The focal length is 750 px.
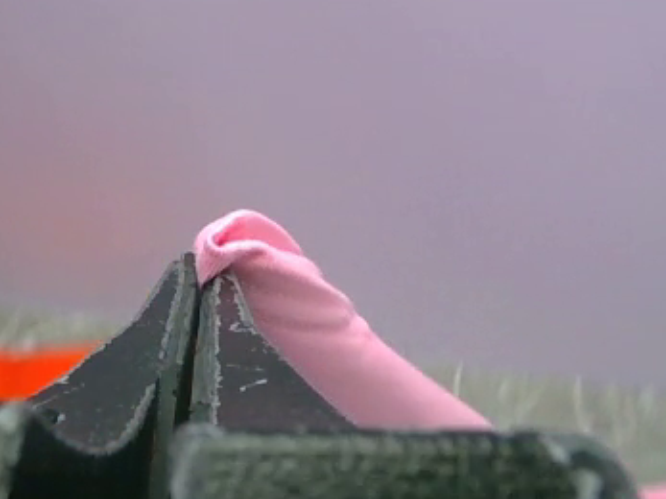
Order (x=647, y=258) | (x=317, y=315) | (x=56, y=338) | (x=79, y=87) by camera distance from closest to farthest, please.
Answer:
(x=317, y=315) → (x=79, y=87) → (x=56, y=338) → (x=647, y=258)

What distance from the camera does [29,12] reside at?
607 millimetres

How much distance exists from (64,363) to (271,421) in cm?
73.7

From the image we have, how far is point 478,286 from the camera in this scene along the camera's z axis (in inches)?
33.71

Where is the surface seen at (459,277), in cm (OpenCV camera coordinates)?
(13.4, 2.8, 84.4)

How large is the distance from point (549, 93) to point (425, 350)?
1.106 feet

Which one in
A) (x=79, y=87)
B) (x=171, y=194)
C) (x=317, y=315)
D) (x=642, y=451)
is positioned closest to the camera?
(x=317, y=315)

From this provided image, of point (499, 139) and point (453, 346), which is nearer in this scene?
point (499, 139)

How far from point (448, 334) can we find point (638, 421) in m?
0.256

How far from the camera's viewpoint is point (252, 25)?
640 mm

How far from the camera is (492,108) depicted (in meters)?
0.719

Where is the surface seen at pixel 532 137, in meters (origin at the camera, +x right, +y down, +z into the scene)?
(0.189, -0.109, 0.744)

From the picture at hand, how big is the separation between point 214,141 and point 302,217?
12.6cm

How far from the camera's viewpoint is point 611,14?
67.7 centimetres

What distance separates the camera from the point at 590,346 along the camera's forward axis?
0.932m

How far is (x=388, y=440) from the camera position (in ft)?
0.114

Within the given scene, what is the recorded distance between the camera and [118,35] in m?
0.630

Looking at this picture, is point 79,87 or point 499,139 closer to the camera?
point 79,87

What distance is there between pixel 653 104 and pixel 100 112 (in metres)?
0.519

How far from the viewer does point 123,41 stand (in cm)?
63.3

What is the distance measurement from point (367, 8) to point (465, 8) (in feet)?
0.279

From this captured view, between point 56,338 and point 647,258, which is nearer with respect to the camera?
point 56,338

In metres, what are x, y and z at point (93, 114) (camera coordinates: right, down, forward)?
(-0.223, -0.126, 0.673)
